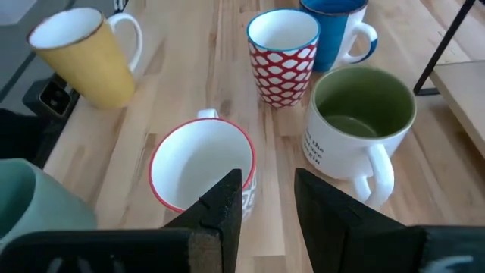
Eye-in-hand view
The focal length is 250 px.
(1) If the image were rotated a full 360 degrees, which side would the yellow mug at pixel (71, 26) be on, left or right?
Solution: Left.
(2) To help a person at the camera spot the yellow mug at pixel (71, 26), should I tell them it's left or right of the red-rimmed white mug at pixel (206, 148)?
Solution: Left.
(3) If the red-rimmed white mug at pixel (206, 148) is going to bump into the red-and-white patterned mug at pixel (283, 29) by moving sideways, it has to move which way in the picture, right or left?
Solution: Right.
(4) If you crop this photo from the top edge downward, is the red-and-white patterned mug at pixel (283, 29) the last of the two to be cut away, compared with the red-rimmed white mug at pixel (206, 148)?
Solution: No.
